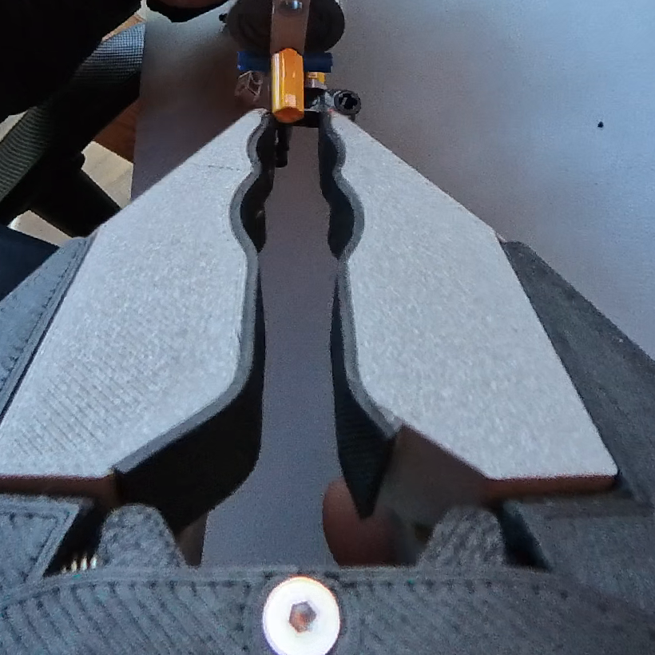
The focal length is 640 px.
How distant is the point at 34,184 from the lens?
1.508 ft

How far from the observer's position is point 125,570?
5.8 centimetres

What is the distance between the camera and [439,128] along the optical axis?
188 millimetres

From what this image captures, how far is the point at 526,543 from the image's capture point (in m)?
0.067

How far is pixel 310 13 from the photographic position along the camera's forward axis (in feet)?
0.451

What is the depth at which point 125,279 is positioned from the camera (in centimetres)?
8.8

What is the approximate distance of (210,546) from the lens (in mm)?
196

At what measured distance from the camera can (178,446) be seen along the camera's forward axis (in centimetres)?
7.1

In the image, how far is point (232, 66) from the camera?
28.3cm
